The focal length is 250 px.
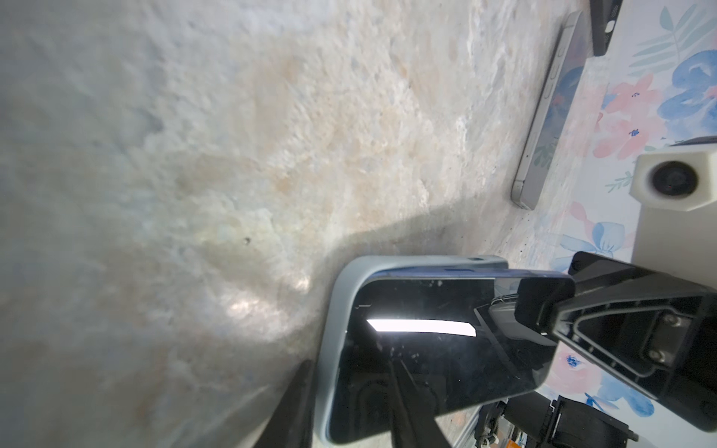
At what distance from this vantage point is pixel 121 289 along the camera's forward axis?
0.052 m

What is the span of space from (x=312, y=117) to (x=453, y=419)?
32.2 cm

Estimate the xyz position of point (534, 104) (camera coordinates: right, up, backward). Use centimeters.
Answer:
(15.1, 9.6, -20.5)

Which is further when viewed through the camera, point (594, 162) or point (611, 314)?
point (594, 162)

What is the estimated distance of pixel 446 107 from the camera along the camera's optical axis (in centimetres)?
11.9

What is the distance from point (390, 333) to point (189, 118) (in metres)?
0.089

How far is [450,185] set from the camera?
0.457 ft

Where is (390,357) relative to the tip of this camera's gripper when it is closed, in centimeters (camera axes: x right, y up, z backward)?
(1.6, 0.3, -0.5)

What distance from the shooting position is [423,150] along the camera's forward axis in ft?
0.375

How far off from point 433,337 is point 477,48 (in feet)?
0.434

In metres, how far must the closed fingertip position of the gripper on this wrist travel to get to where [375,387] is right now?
0.013

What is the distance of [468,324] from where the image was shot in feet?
0.382

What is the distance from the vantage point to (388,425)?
10.5cm

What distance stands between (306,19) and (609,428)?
0.539 meters

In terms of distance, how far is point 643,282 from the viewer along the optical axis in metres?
0.144

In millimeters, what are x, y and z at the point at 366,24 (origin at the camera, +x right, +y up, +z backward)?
(5, 60, -78)

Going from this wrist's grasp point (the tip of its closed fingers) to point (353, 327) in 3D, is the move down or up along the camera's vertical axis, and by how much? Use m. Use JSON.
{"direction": "up", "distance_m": 0.018}

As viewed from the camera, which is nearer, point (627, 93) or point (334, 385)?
point (334, 385)

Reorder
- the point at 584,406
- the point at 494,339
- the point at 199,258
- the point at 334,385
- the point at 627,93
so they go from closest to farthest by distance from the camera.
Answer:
the point at 199,258 → the point at 334,385 → the point at 494,339 → the point at 584,406 → the point at 627,93

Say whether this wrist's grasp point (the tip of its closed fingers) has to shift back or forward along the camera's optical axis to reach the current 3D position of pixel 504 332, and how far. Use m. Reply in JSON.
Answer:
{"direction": "forward", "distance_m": 0.035}

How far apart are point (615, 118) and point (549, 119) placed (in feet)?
1.603

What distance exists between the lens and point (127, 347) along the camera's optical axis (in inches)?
2.17

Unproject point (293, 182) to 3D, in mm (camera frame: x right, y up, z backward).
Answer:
(-17, 13, -73)

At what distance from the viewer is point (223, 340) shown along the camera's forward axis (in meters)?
0.070

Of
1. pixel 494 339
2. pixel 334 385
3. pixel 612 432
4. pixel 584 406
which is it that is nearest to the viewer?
pixel 334 385

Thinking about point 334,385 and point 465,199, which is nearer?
point 334,385
